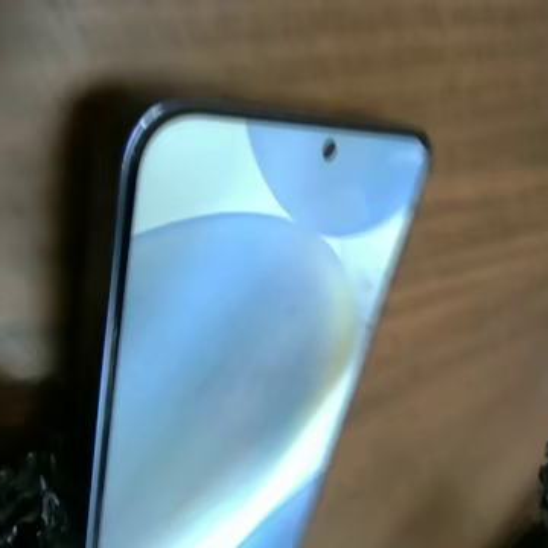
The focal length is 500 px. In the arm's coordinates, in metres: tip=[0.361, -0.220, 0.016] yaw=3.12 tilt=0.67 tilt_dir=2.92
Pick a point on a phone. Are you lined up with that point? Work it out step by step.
Phone: pixel (267, 200)
Where the gripper would land if lowered vertically: (257, 388)
Gap right in the picture ≈ 0.005 m
Gap up in the picture ≈ 0.043 m
Picture right, in the arm's axes = (cos(yaw), sin(yaw)) = (cos(3.12), sin(3.12)) = (-1.000, 0.022)
Picture up, in the arm's axes = (-sin(yaw), cos(yaw)) = (-0.022, -1.000)
Move = gap right × picture right + gap up × picture up = 0.005 × (-1.000, 0.022) + 0.043 × (-0.022, -1.000) = (-0.006, -0.043) m
Goal = tip + move = (0.361, -0.220) + (-0.006, -0.043) = (0.355, -0.263) m
Length of the move = √((-0.006)² + (-0.043)²) = 0.043 m
Lined up (within 0.02 m)? 0.043 ≥ 0.02, so no
